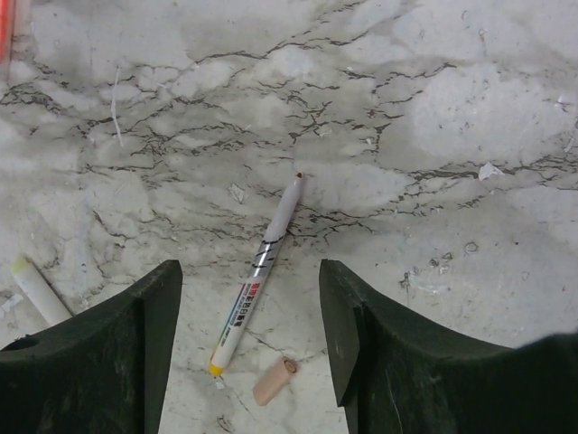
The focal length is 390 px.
Input: When swapping the marble and the orange pen located at column 2, row 23, which object travels toward the right of the frame: the orange pen located at column 2, row 23 or the marble?
Output: the orange pen
Input: If you slide a card upward over the picture from the bottom, which of the marble or the orange pen located at column 2, row 23 disappears later?
Output: the orange pen
Input: Discarding the one that sits higher in the picture, which of the orange pen located at column 2, row 23 or the white pen located at column 265, row 258 is kept?
Output: the white pen
Input: Which one, the marble or the orange pen located at column 2, row 23, is not the leftmost of the two?
Output: the marble
Input: With y measured upward from the image's bottom edge, which of the marble or the white pen located at column 265, row 258 comes first when sorting by y descending?
Output: the marble
